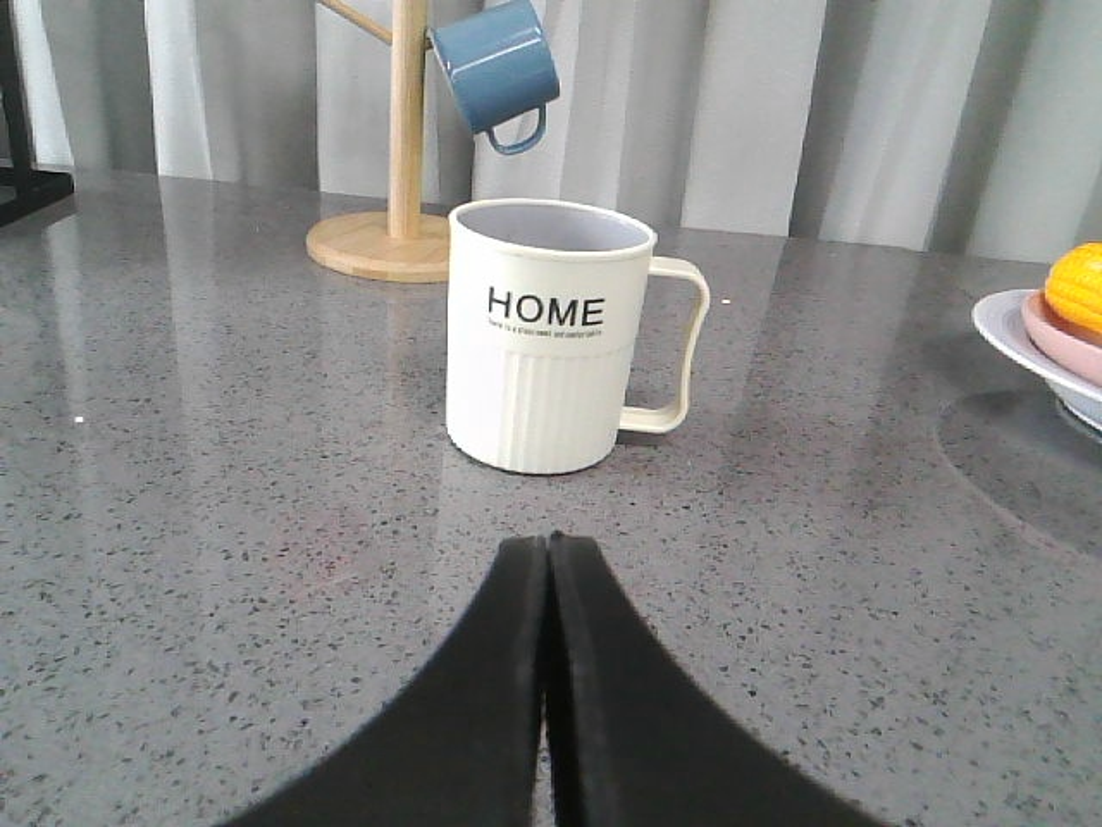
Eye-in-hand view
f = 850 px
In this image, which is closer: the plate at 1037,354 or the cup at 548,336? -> Closer: the cup
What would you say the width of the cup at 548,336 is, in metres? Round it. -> Close to 0.10 m.
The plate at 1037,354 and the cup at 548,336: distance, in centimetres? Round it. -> Somewhere around 28 cm.
